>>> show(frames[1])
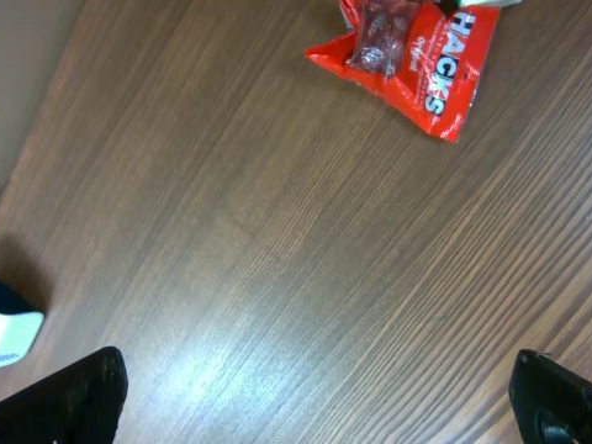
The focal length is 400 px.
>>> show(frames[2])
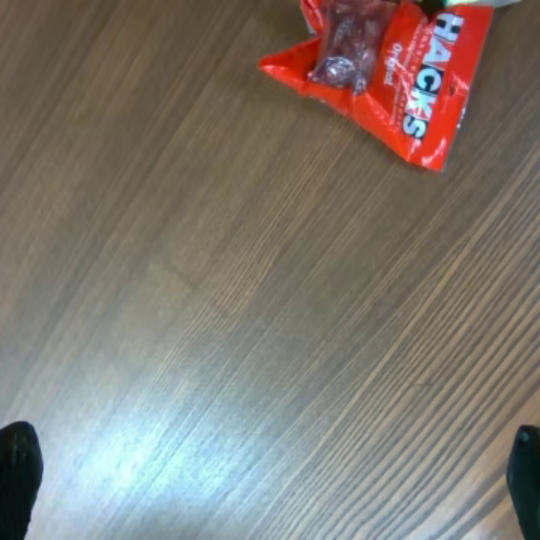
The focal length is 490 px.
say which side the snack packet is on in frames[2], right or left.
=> right
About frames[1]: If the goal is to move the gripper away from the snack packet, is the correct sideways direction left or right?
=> left
